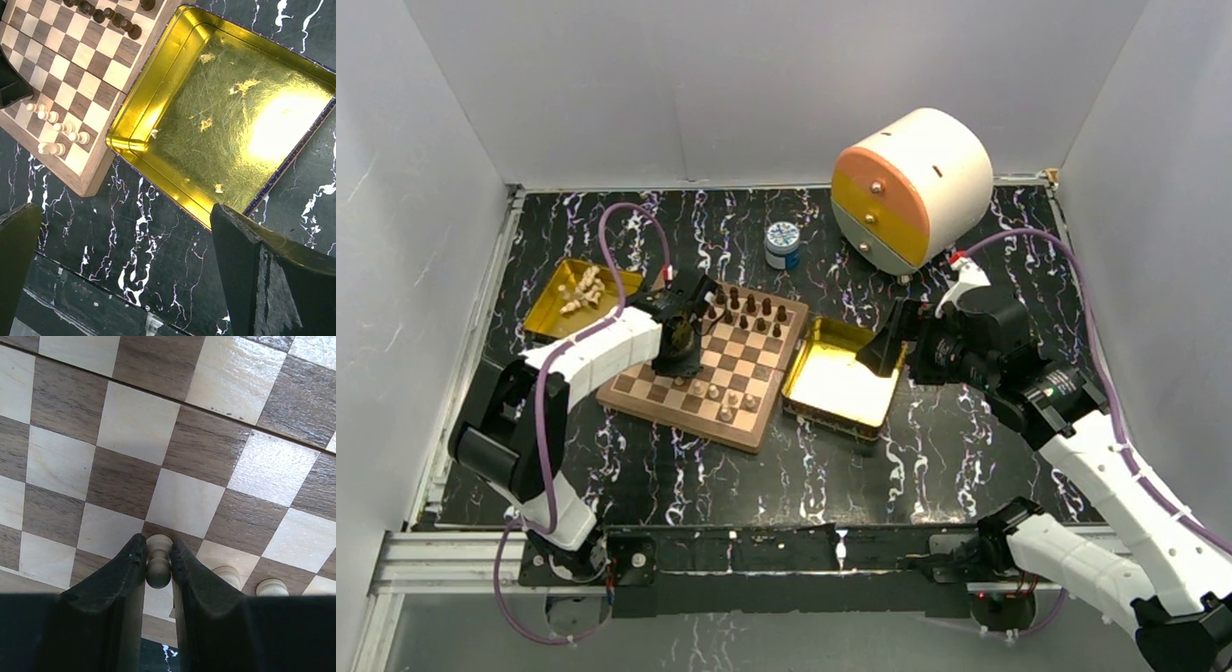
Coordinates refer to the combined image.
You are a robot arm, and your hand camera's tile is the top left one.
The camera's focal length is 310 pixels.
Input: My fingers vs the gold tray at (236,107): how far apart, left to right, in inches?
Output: I'd say 4.4 in right.
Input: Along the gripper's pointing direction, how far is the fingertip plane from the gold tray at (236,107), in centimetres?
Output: The gold tray at (236,107): 17.7 cm.
